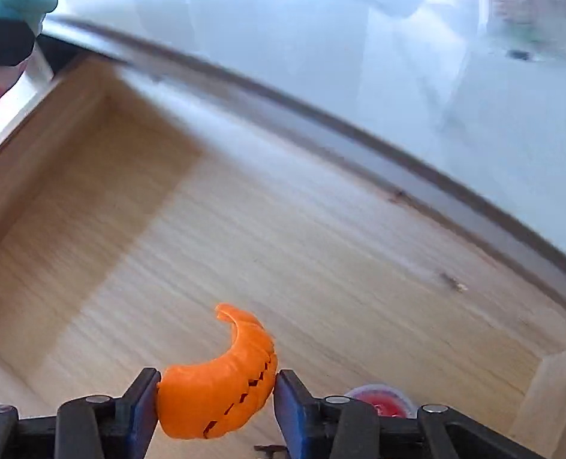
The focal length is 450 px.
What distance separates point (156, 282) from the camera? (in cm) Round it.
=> 29 cm
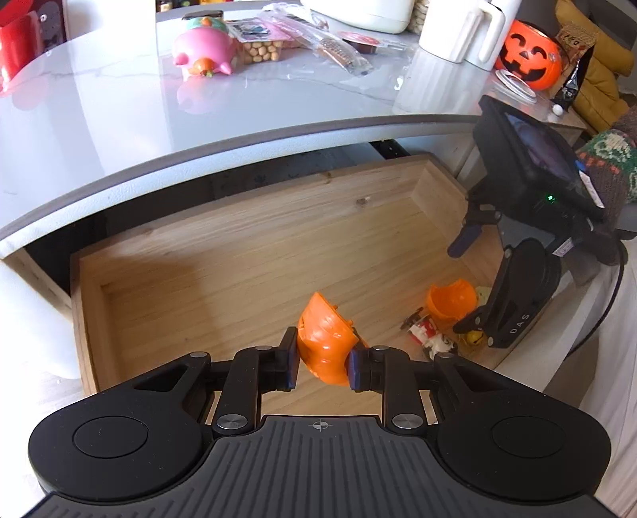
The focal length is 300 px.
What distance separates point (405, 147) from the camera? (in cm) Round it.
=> 35 cm
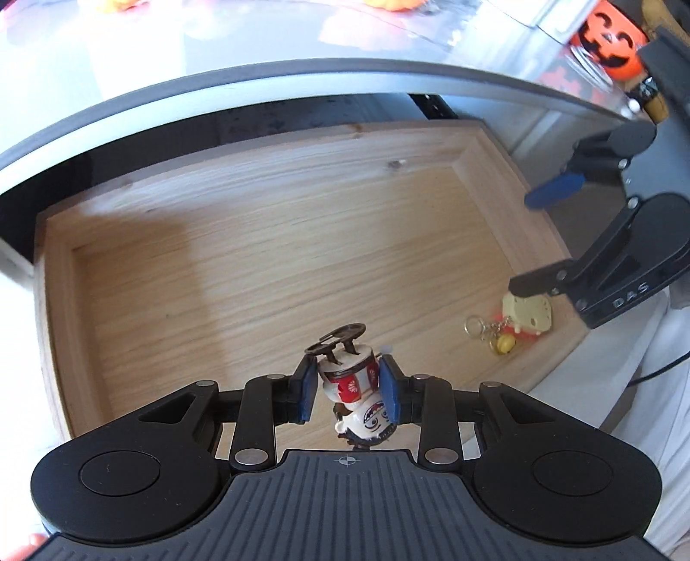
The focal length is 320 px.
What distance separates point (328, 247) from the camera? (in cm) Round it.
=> 25 cm
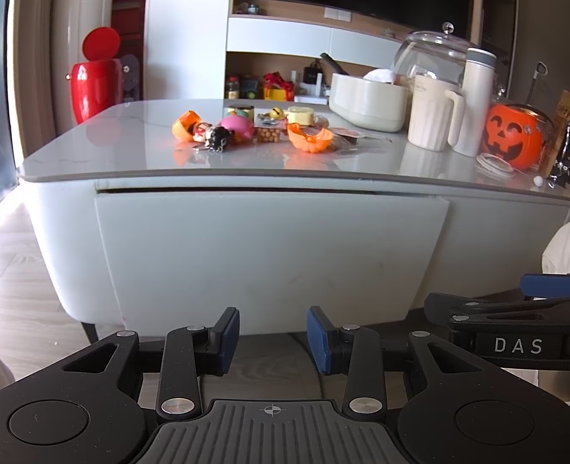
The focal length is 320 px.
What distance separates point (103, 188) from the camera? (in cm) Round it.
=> 30 cm
